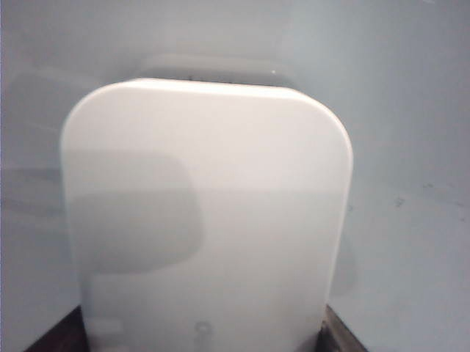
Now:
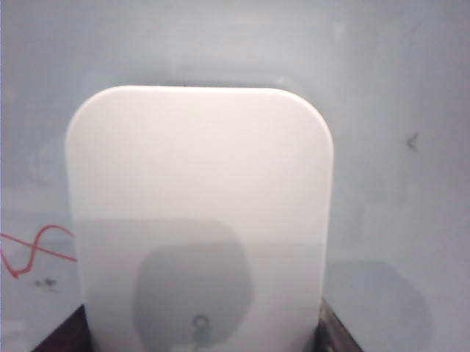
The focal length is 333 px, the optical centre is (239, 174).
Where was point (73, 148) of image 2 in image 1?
moved
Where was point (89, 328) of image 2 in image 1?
on the gripper
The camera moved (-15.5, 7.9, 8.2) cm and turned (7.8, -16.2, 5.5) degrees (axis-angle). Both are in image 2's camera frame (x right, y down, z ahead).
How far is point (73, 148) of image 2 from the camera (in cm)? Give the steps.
In image 1: it moved, so can't triangulate
Depth ~ 7.5 cm
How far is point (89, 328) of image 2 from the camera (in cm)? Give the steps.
In image 1: it moves with the camera, so can't triangulate
Depth ~ 8.3 cm
